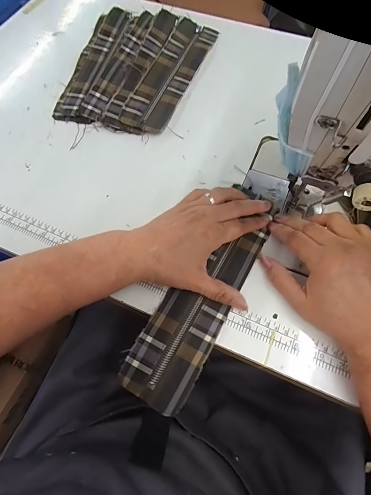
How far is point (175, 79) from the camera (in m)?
0.446
